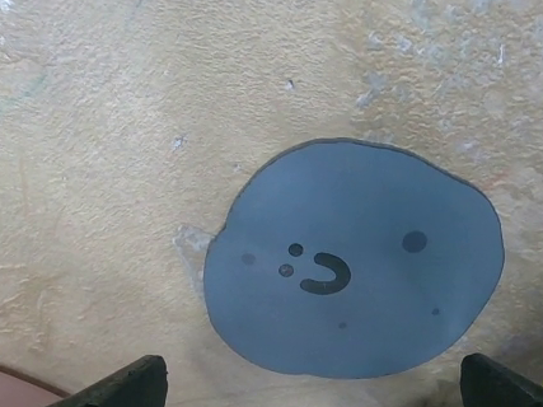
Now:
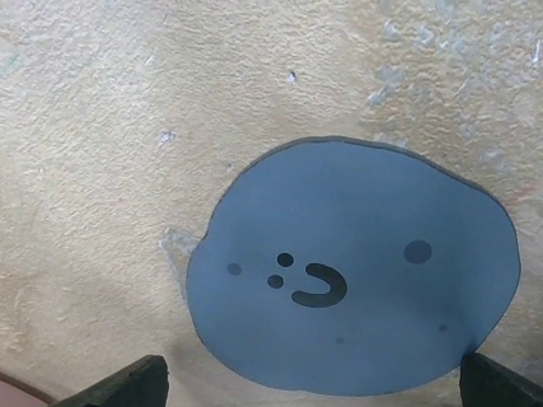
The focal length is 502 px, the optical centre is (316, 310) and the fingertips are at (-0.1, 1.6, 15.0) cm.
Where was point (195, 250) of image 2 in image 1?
[210, 244]
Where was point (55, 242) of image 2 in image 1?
[76, 244]
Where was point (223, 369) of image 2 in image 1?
[234, 357]
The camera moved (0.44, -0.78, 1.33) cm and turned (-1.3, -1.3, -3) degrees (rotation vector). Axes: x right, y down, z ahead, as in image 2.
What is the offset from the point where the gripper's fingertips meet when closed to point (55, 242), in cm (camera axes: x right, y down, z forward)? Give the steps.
In image 1: (76, 244)
Lens distortion: small
Without the rotation = (76, 244) rotated by (1.3, 1.3, 3) degrees = (93, 221)
Shift in x = 93 - 55 = 38 px
Pixels from centre = 93 - 316 = -223 px
Depth = (focal length * move right - pixels from centre * move ahead) / shift = (502 * 0.44 - (-223) * 1.33) / 38 = (220.88 - (-296.59)) / 38 = 517.47 / 38 = 13.6 cm
Right of the camera = (x - centre x) * depth / focal length = (55 - 316) * 13.6 / 502 = -7.1 cm
Down from the camera = (y - centre y) * depth / focal length = (242 - 310) * 13.6 / 502 = -1.8 cm
From the fingertips = (right, down, depth) - fingertips = (-7.1, -1.8, 13.6) - (-0.1, 1.6, 15.0) = (-7.0, -3.4, -1.4) cm
Between the fingers? no
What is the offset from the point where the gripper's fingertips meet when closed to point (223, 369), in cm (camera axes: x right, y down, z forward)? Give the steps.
In image 1: (234, 357)
Lens distortion: small
Without the rotation = (234, 357) rotated by (1.3, 1.3, 3) degrees = (244, 341)
Shift in y = 341 - 369 = -28 px
Pixels from centre = 341 - 310 = 31 px
Depth = (focal length * move down - pixels from centre * move ahead) / shift = (502 * (-0.78) - 31 * 1.33) / (-28) = (-391.56 - 41.23) / (-28) = -432.79 / (-28) = 15.5 cm
Right of the camera = (x - centre x) * depth / focal length = (223 - 316) * 15.5 / 502 = -2.9 cm
Down from the camera = (y - centre y) * depth / focal length = (369 - 310) * 15.5 / 502 = 1.8 cm
From the fingertips = (right, down, depth) - fingertips = (-2.9, 1.8, 15.5) - (-0.1, 1.6, 15.0) = (-2.8, 0.2, 0.5) cm
Between the fingers? maybe
